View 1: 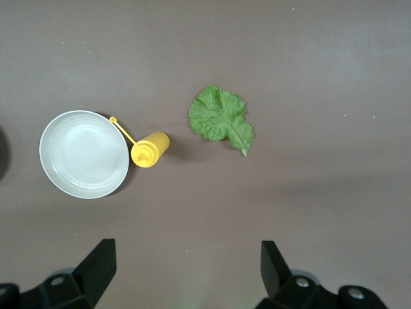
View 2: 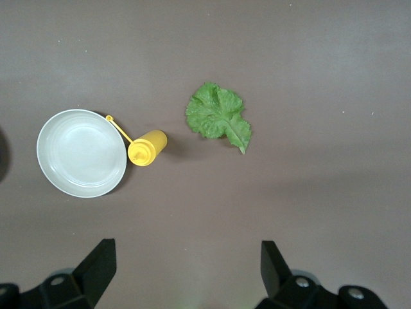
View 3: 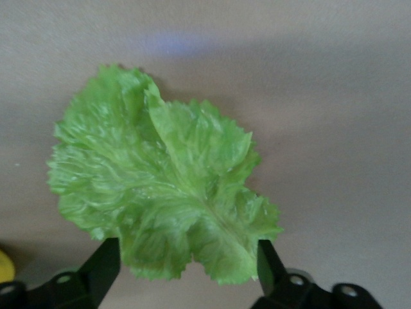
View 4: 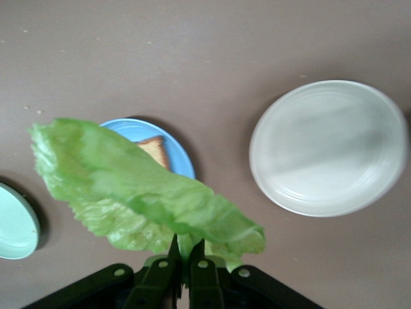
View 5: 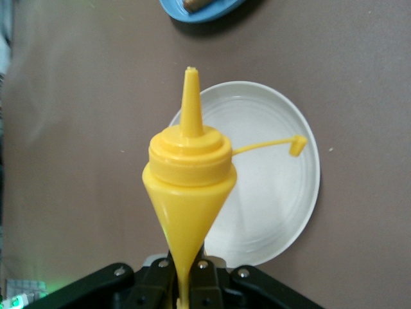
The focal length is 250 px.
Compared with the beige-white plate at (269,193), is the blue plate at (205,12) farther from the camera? yes
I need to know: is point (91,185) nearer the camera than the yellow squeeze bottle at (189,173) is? no
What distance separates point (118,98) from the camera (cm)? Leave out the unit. 45.9
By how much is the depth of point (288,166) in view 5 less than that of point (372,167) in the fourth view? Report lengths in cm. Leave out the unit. 10.2
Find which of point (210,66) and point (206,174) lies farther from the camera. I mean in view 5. point (210,66)
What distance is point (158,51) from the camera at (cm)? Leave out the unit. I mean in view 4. 35.5
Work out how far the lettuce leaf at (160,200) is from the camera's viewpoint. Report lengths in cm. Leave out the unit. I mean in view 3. 14.9
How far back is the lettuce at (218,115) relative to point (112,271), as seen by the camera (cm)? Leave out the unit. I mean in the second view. 38.8
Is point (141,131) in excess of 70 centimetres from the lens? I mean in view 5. no
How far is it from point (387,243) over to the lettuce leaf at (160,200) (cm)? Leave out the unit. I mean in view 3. 17.4
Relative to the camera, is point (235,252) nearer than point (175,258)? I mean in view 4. no
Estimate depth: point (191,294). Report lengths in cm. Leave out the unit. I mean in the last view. 9.0
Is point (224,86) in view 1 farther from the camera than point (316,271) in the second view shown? no
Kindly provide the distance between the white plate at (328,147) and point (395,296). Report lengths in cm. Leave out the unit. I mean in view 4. 32.6
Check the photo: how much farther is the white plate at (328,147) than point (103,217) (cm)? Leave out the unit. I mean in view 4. 21.6
